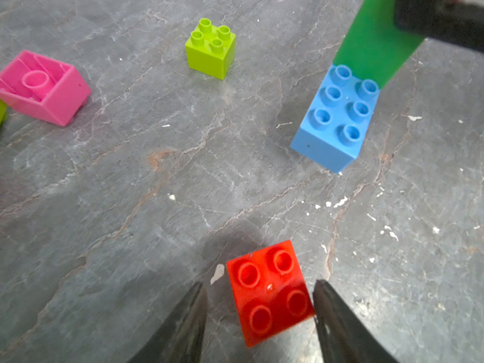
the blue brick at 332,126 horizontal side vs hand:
right
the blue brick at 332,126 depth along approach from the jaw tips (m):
0.042
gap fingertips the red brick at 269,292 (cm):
1.3
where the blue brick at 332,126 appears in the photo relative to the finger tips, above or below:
above
